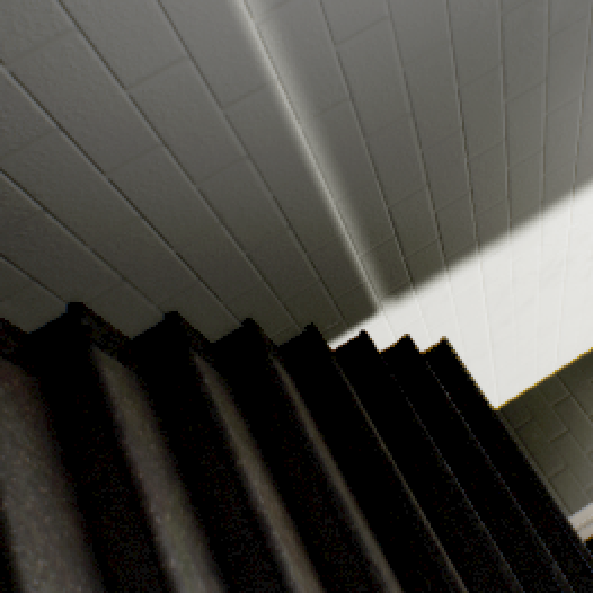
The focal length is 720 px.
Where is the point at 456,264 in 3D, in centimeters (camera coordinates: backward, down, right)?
(-313, -15, 72)

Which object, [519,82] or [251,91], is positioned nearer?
[251,91]

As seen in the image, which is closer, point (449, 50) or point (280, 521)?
point (449, 50)

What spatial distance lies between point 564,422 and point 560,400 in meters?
0.17

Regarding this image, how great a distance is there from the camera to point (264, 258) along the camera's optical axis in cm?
244

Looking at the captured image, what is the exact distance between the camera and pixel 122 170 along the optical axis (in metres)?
1.86

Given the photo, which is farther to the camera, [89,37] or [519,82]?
[519,82]

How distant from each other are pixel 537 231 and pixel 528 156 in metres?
0.65

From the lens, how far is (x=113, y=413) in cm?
200

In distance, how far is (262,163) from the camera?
2.06 m

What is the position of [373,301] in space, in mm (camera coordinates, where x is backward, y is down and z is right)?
(-3044, 9, 338)

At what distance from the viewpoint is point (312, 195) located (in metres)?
2.28

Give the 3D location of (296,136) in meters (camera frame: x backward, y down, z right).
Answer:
(-2.03, -0.46, 0.01)

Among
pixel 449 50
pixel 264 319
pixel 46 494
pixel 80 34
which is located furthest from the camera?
pixel 264 319

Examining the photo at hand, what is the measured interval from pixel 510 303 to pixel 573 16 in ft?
6.28

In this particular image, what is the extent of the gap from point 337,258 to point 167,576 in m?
1.26

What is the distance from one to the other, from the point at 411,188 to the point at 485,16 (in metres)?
0.68

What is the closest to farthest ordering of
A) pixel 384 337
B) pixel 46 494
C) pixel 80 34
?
pixel 80 34
pixel 46 494
pixel 384 337

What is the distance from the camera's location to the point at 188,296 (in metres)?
2.43

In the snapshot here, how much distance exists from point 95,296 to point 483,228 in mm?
1602

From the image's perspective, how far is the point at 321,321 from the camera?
9.78ft

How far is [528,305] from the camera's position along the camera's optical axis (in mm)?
3940

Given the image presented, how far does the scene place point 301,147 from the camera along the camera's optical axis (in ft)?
6.81
